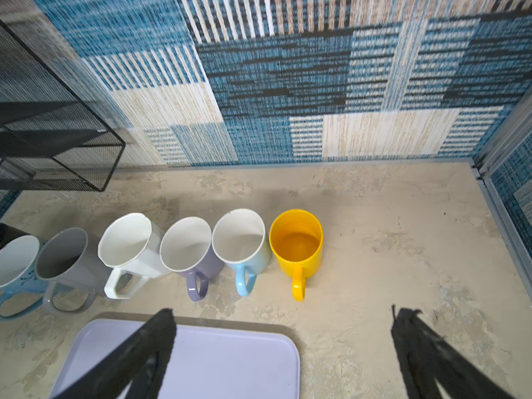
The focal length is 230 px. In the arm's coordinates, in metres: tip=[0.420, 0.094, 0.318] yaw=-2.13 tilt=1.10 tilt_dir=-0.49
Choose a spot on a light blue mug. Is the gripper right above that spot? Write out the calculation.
Light blue mug: pixel (231, 236)
Spot straight below the gripper: (308, 357)
Gap right in the picture ≈ -0.118 m
Gap up in the picture ≈ 0.161 m
Picture right, in the arm's axes = (cos(yaw), sin(yaw)) = (cos(-2.13), sin(-2.13)) = (-0.531, -0.848)
Picture up, in the arm's axes = (-sin(yaw), cos(yaw)) = (0.848, -0.531)
Move = gap right × picture right + gap up × picture up = -0.118 × (-0.531, -0.848) + 0.161 × (0.848, -0.531) = (0.199, 0.015) m
Target = tip + move = (0.420, 0.094) + (0.199, 0.015) = (0.619, 0.109) m
Distance to move = √(0.199² + 0.015²) = 0.200 m
Lined up (within 0.02 m)? 0.200 ≥ 0.02, so no
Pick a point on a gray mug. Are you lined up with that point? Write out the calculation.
Gray mug: pixel (78, 269)
Spot straight below the gripper: (308, 357)
Gap right in the picture ≈ -0.338 m
Gap up in the picture ≈ 0.102 m
Picture right, in the arm's axes = (cos(yaw), sin(yaw)) = (cos(-2.13), sin(-2.13)) = (-0.531, -0.848)
Picture up, in the arm's axes = (-sin(yaw), cos(yaw)) = (0.848, -0.531)
Move = gap right × picture right + gap up × picture up = -0.338 × (-0.531, -0.848) + 0.102 × (0.848, -0.531) = (0.266, 0.232) m
Target = tip + move = (0.420, 0.094) + (0.266, 0.232) = (0.686, 0.326) m
Distance to move = √(0.266² + 0.232²) = 0.353 m
Lined up (within 0.02 m)? 0.353 ≥ 0.02, so no
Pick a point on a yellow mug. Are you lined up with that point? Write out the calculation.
Yellow mug: pixel (296, 236)
Spot straight below the gripper: (308, 357)
Gap right in the picture ≈ -0.012 m
Gap up in the picture ≈ 0.177 m
Picture right, in the arm's axes = (cos(yaw), sin(yaw)) = (cos(-2.13), sin(-2.13)) = (-0.531, -0.848)
Picture up, in the arm's axes = (-sin(yaw), cos(yaw)) = (0.848, -0.531)
Move = gap right × picture right + gap up × picture up = -0.012 × (-0.531, -0.848) + 0.177 × (0.848, -0.531) = (0.156, -0.084) m
Target = tip + move = (0.420, 0.094) + (0.156, -0.084) = (0.576, 0.010) m
Distance to move = √(0.156² + (-0.084)²) = 0.177 m
Lined up (within 0.02 m)? 0.177 ≥ 0.02, so no
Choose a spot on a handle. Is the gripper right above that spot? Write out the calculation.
Handle: pixel (109, 287)
Spot straight below the gripper: (308, 357)
Gap right in the picture ≈ -0.274 m
Gap up in the picture ≈ 0.076 m
Picture right, in the arm's axes = (cos(yaw), sin(yaw)) = (cos(-2.13), sin(-2.13)) = (-0.531, -0.848)
Picture up, in the arm's axes = (-sin(yaw), cos(yaw)) = (0.848, -0.531)
Move = gap right × picture right + gap up × picture up = -0.274 × (-0.531, -0.848) + 0.076 × (0.848, -0.531) = (0.210, 0.192) m
Target = tip + move = (0.420, 0.094) + (0.210, 0.192) = (0.630, 0.286) m
Distance to move = √(0.210² + 0.192²) = 0.285 m
Lined up (within 0.02 m)? 0.285 ≥ 0.02, so no
